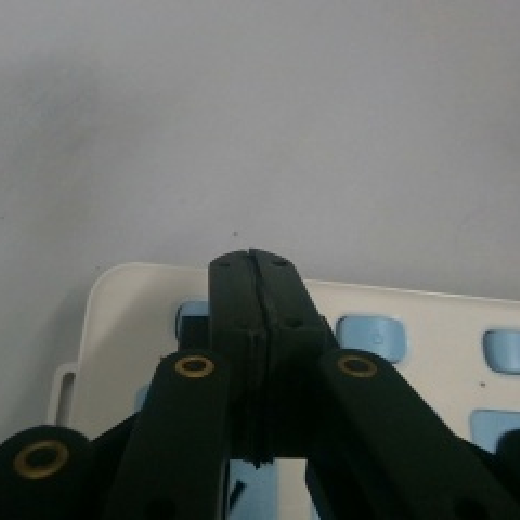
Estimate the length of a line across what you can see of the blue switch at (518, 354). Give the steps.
Real span ≈ 1.1 cm
Edges: (518, 332), (518, 373)
Apparent span = 373 - 332 = 41 px
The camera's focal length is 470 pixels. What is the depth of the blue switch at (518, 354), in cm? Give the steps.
Depth = focal length · real span / apparent span = 470 · 1.1 / 41 = 12.6 cm
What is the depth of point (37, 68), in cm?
18.2
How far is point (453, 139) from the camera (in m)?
0.19
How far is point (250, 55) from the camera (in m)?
0.20
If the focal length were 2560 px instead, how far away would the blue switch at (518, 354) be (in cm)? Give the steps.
Depth = focal length · real span / apparent span = 2560 · 1.1 / 41 = 68.7 cm
